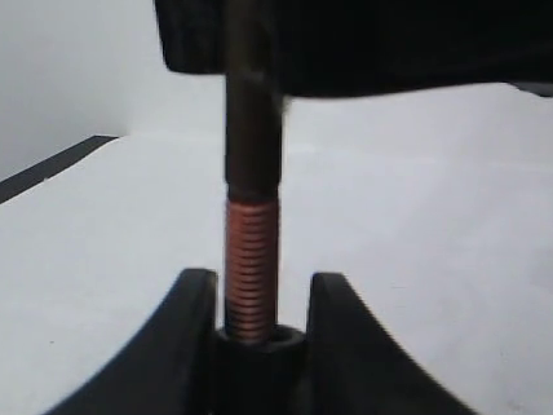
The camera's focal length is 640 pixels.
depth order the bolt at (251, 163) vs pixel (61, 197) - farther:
Pixel (61, 197)
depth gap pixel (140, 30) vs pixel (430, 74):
70.1 centimeters
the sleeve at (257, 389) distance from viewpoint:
10.8 centimeters
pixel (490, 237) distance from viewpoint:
54.5 centimeters
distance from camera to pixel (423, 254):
52.8 centimeters
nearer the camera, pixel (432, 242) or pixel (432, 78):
Pixel (432, 78)
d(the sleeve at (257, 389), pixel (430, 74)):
5.8 centimeters
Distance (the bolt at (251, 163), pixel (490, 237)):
48.4 centimeters
